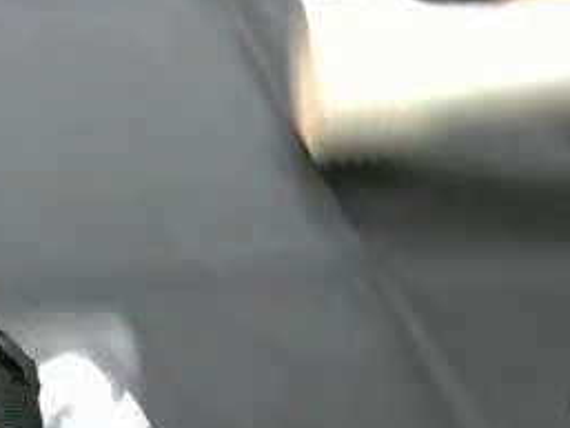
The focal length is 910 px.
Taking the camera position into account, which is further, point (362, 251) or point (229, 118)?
point (229, 118)

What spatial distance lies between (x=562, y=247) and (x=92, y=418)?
169 millimetres

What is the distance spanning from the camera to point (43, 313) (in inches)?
9.23

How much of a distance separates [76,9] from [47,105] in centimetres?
9.2

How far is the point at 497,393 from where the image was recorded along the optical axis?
23.5 cm

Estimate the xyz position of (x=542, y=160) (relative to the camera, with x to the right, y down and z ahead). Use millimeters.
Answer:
(98, -20, 349)

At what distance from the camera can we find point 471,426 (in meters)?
0.22

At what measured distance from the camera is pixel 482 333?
0.26 meters

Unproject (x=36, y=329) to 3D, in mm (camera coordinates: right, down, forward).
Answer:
(-64, 30, 229)

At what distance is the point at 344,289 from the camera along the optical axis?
263mm

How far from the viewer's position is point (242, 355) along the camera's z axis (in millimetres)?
233

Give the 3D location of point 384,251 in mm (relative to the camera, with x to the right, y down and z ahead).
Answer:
(31, 12, 283)

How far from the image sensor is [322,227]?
0.29 m

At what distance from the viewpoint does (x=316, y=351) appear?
0.24 m

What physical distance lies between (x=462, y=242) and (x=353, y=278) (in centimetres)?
4.6

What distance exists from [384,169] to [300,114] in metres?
0.04

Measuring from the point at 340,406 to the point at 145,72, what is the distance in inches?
7.51

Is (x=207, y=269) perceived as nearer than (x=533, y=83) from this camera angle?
Yes

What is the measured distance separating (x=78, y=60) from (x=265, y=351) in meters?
0.18

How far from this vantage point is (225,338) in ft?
0.78
